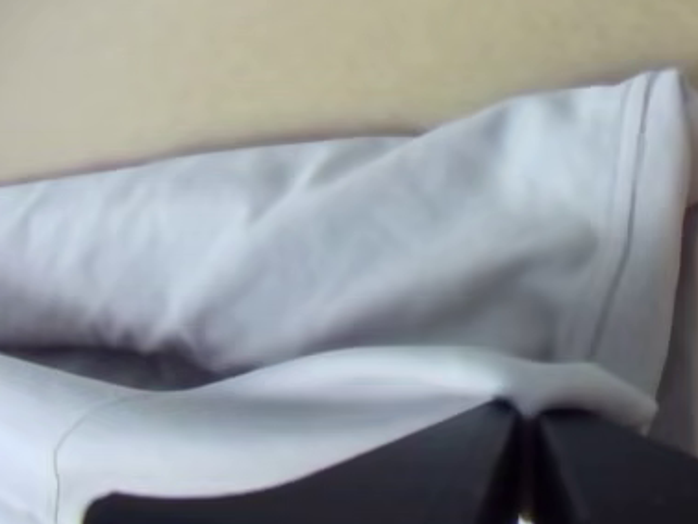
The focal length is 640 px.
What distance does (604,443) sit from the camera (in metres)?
0.073

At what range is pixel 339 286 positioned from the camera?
188 millimetres

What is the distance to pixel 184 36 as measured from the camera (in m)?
0.275

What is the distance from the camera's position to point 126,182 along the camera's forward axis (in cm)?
23.7

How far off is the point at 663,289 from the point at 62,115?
290 mm

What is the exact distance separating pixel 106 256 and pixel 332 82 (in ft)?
0.356

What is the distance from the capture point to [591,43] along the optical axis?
7.70 inches

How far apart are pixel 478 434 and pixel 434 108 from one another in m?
0.156

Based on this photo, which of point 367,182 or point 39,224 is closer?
point 367,182

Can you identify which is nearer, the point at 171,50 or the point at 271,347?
the point at 271,347

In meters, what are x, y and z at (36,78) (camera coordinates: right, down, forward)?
(-0.185, -0.098, 0.322)

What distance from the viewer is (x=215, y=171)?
0.712 feet

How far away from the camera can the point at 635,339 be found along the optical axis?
6.08 inches

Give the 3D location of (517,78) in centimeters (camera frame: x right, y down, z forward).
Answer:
(5.5, -6.3, 20.4)

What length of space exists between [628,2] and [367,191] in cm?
11.3

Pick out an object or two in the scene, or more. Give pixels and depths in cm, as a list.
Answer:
- t-shirt (386, 232): 18.4 cm

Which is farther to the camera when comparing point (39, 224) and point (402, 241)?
point (39, 224)

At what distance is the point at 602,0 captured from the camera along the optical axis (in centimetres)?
19.7
